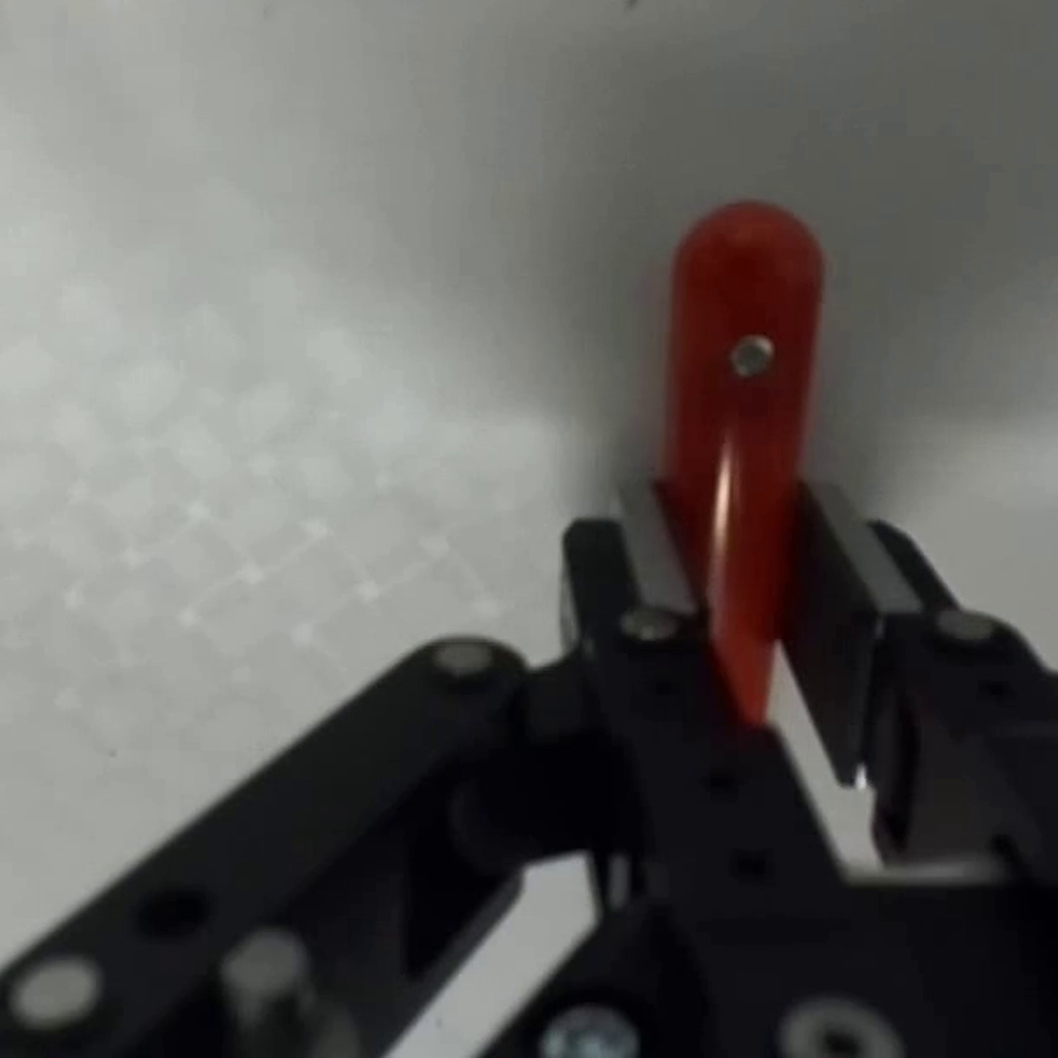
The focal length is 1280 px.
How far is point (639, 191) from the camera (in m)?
0.160
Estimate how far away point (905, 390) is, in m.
0.170
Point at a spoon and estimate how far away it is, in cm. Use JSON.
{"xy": [748, 299], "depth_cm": 15.1}
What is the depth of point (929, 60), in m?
0.156
